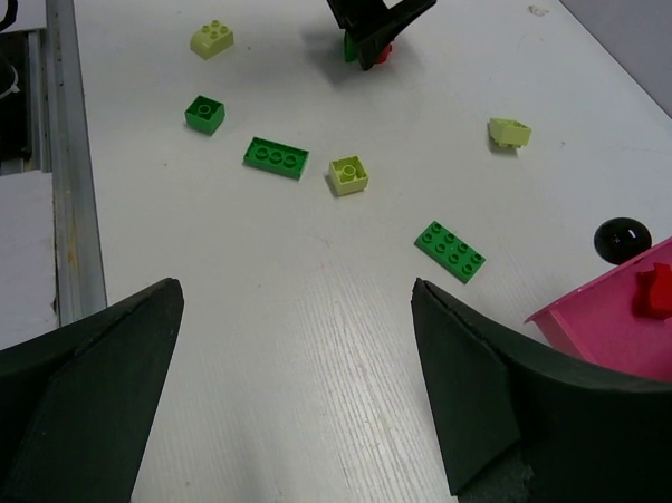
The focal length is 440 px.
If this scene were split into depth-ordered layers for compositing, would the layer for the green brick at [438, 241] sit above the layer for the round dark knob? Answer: no
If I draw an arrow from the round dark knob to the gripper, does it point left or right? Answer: left
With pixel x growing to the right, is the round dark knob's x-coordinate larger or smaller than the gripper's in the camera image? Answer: larger
